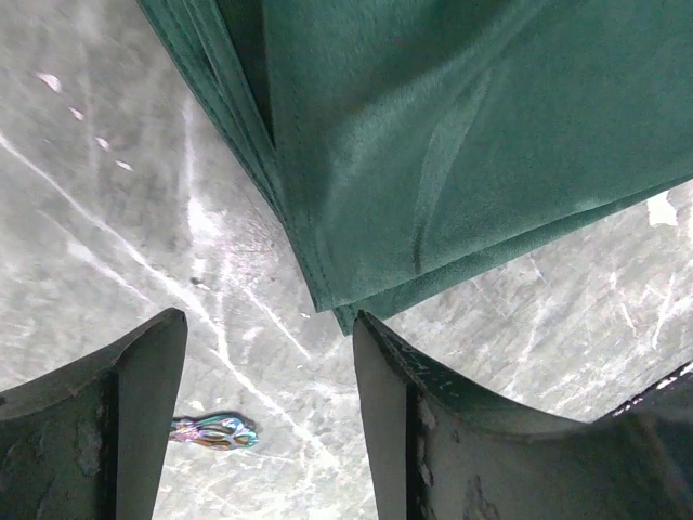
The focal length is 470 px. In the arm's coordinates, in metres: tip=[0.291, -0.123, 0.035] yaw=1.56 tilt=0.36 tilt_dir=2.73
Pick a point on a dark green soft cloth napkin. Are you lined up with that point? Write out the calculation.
Dark green soft cloth napkin: pixel (445, 127)
Where the gripper would land: (259, 266)
Offset right in the image ≈ 0.063 m
Offset up in the image ≈ 0.051 m
Image right, in the arm's axes = (cos(yaw), sin(yaw)) = (cos(1.56), sin(1.56)) = (0.011, 1.000)
Image up, in the arm's axes = (-sin(yaw), cos(yaw)) = (-1.000, 0.011)
Move = offset right × image right + offset up × image up = 0.063 × (0.011, 1.000) + 0.051 × (-1.000, 0.011) = (-0.050, 0.064) m
Target = tip + move = (0.291, -0.123) + (-0.050, 0.064) = (0.241, -0.059) m
Distance to move = √((-0.050)² + 0.064²) = 0.081 m
Lined up (within 0.02 m)? 0.081 ≥ 0.02, so no
